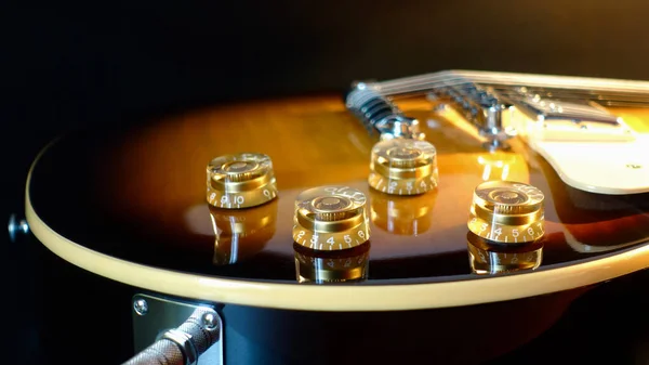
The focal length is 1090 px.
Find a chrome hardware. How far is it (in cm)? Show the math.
Location: (381, 114)
Edges: (349, 92), (422, 139)
Span in the image = √((422 - 349)² + (139 - 92)²) = 87 px
Physical span ≈ 4.0 cm
Distance from the camera = focal length × physical span / span in the image = 1090 × 4.0 / 87 = 50.1 cm
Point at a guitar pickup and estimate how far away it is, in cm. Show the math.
Location: (565, 120)
Edges: (510, 112), (633, 132)
Span in the image = √((633 - 510)² + (132 - 112)²) = 125 px
Physical span ≈ 5.4 cm
Distance from the camera = focal length × physical span / span in the image = 1090 × 5.4 / 125 = 47.1 cm
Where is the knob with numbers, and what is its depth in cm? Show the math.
Location: (331, 218)
Edges: (294, 220), (366, 217)
Span in the image = √((366 - 294)² + (220 - 217)²) = 72 px
Physical span ≈ 2.4 cm
Distance from the camera = focal length × physical span / span in the image = 1090 × 2.4 / 72 = 36.3 cm
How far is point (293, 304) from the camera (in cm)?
34.6
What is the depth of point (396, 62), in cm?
67.2
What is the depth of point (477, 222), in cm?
37.6
